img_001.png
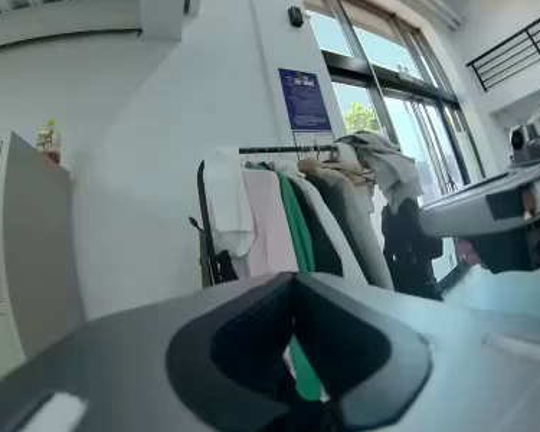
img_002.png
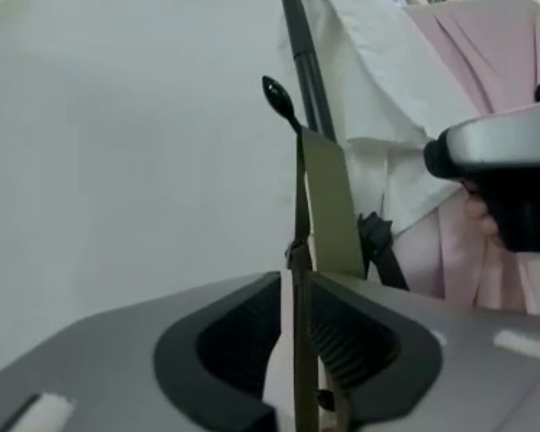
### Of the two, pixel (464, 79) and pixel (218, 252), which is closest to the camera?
Pixel (464, 79).

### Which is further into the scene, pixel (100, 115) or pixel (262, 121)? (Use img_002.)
Pixel (262, 121).

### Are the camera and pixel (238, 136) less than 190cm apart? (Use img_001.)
Yes.

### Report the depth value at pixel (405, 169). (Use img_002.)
20.8cm.

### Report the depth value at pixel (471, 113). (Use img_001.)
293.9cm.

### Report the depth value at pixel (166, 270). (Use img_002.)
30.1cm.

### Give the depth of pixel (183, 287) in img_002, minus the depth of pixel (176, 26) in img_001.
-53.9cm.

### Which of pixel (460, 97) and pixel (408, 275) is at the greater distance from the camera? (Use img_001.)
Pixel (460, 97).

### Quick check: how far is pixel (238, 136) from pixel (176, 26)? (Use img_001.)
71.6cm.

